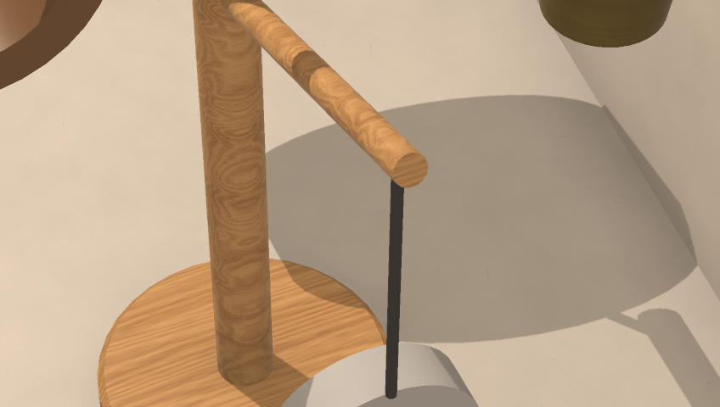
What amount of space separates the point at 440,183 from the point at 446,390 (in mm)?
275

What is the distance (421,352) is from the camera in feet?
2.24

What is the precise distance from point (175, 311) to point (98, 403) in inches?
1.97

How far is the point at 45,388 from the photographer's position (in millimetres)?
862

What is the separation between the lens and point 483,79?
98.8 cm

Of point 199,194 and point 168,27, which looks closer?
point 199,194

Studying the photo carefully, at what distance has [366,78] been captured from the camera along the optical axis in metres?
0.99

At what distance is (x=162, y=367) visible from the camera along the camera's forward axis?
85.2cm

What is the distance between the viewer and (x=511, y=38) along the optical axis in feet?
3.31

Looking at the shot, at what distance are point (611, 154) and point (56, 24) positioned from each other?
1.144 ft

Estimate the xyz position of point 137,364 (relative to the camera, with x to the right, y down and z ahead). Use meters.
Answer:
(-0.091, 0.066, 0.853)

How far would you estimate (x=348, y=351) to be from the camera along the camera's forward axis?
0.86 m

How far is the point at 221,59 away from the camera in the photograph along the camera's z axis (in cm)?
71.2

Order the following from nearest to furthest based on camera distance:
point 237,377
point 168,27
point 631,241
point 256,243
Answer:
point 256,243 < point 237,377 < point 631,241 < point 168,27

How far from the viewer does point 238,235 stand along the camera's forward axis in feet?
2.55

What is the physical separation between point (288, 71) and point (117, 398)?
0.24 metres

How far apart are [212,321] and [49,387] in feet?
0.24

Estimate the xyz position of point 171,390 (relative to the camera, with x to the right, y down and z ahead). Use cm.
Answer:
(-7.6, 7.6, 84.4)

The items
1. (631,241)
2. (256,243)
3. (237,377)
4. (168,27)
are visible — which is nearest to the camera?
(256,243)

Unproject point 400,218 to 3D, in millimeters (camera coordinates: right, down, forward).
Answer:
(12, 4, 600)

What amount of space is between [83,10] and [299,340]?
0.737 ft

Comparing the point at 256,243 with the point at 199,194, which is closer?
the point at 256,243
